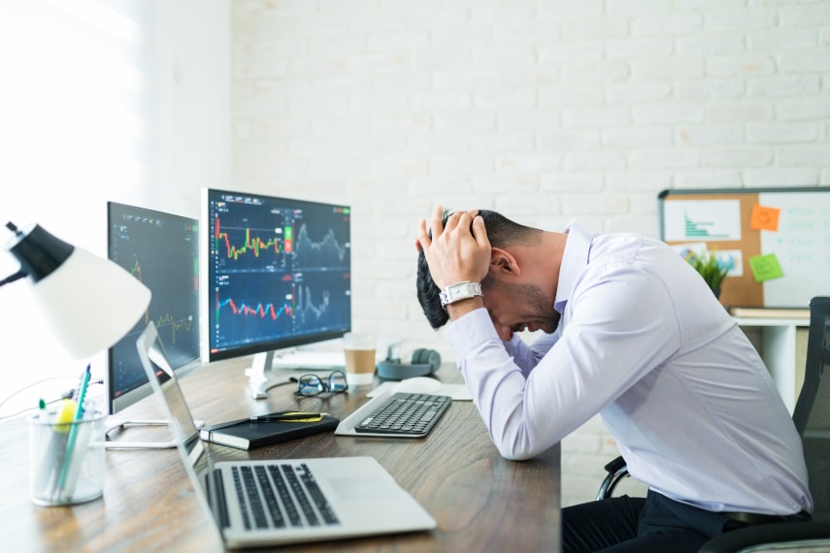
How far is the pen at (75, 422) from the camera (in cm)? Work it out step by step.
Opposite edges: (89, 364), (59, 496)
Actual span across the line of sight ≈ 18.0 cm
Span in pixels = √((89 − 59)² + (496 − 364)²) = 135 px
Focal length ≈ 730 px
Distance = focal length × actual span ÷ span in pixels = 730 × 18.0 ÷ 135 = 97.3 cm
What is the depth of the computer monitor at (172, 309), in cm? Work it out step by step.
Opposite edges: (115, 202), (115, 413)
Actual span across the line of sight ≈ 39.2 cm
Span in pixels = 413 − 202 = 211 px
Distance = focal length × actual span ÷ span in pixels = 730 × 39.2 ÷ 211 = 135.6 cm
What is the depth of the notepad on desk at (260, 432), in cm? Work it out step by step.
Opposite edges: (205, 441), (338, 418)
Actual span across the line of sight ≈ 23.7 cm
Span in pixels = √((338 − 205)² + (441 − 418)²) = 135 px
Distance = focal length × actual span ÷ span in pixels = 730 × 23.7 ÷ 135 = 128.2 cm
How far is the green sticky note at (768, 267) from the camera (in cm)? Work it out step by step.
Opposite edges: (751, 271), (780, 263)
Actual span across the line of sight ≈ 10.4 cm
Span in pixels = √((780 − 751)² + (271 − 263)²) = 30 px
Distance = focal length × actual span ÷ span in pixels = 730 × 10.4 ÷ 30 = 253.1 cm
